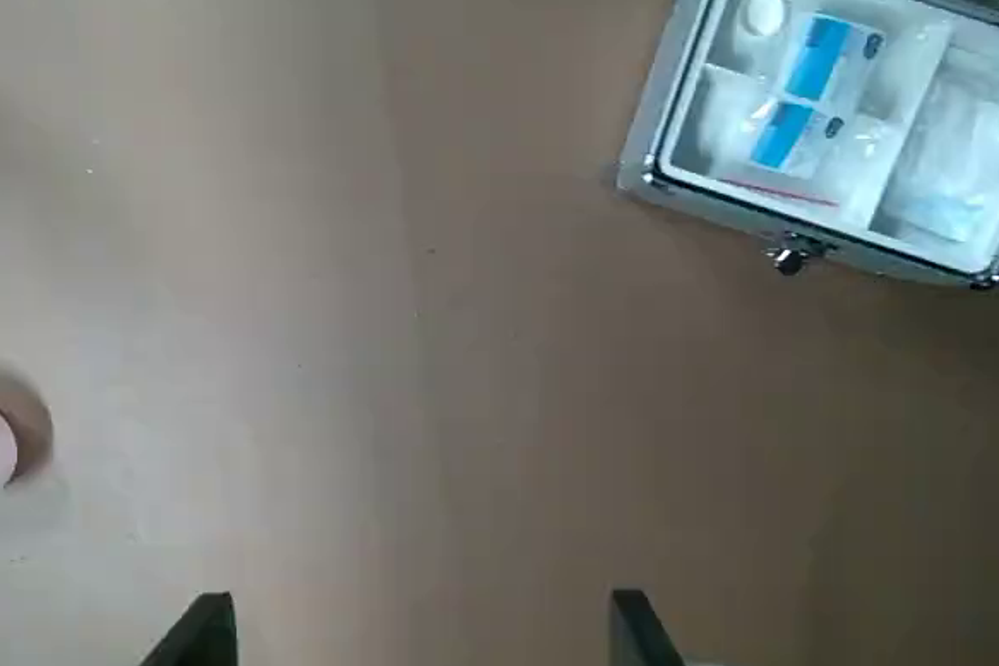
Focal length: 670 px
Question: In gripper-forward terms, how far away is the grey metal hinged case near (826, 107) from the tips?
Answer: 0.288 metres.

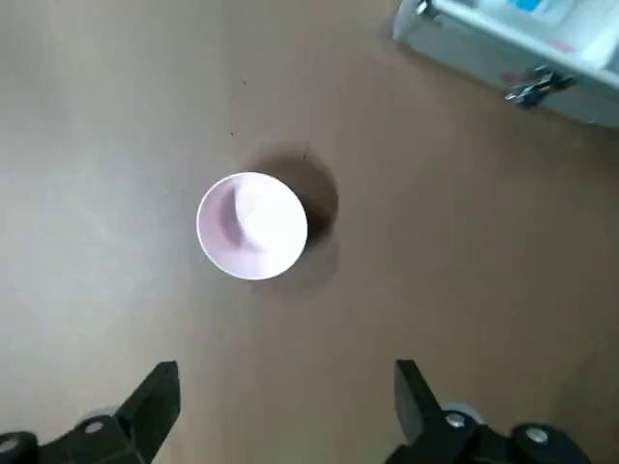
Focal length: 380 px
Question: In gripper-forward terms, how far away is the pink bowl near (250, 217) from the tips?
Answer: 0.318 metres.

